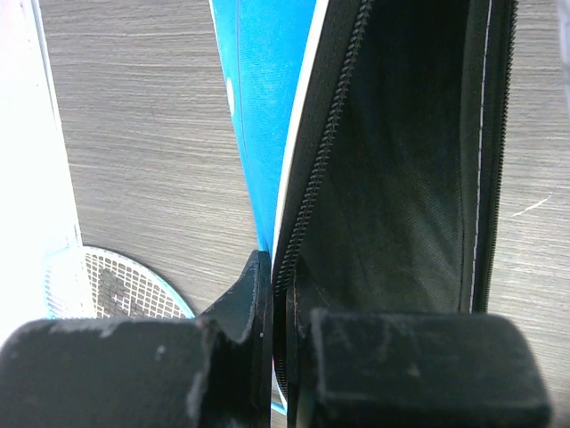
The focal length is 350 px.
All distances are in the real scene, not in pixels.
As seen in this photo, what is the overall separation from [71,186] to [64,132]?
0.058m

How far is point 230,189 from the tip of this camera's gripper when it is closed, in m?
0.179

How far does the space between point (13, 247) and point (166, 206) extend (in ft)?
0.716

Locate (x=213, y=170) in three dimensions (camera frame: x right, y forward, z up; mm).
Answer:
(-65, 316, 41)

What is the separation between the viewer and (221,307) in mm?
87

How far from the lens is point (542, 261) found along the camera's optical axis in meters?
0.255

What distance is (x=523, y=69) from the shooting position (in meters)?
0.222

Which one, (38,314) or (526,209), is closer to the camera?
(526,209)

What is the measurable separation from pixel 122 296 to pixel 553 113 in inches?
17.11

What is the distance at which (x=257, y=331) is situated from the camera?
0.223 ft

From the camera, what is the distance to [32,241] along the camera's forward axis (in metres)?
0.428

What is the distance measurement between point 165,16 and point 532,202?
31.5 cm

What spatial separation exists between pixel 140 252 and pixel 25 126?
0.663 ft

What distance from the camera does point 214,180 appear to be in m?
0.319

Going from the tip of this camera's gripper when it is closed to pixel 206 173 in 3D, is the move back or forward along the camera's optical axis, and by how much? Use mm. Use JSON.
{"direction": "forward", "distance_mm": 170}

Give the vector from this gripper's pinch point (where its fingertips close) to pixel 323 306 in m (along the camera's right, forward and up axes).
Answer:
(0.013, -0.062, -0.004)

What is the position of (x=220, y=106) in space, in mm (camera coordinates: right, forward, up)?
(-55, 293, 92)

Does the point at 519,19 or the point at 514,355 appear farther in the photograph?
the point at 519,19

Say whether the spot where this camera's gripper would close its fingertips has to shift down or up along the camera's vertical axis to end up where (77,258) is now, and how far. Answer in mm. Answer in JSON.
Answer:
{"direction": "down", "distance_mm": 31}

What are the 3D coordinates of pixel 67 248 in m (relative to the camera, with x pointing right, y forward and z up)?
(-0.258, 0.408, -0.038)

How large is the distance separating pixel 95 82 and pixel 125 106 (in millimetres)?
37

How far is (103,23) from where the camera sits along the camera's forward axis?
302 millimetres

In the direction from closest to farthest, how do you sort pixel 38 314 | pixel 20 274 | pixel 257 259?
pixel 257 259, pixel 20 274, pixel 38 314

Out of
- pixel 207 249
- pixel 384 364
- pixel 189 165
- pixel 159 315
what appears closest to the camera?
pixel 384 364

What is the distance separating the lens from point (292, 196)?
0.093 metres

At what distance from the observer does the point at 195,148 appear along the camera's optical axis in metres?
0.314

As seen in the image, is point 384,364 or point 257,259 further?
point 257,259
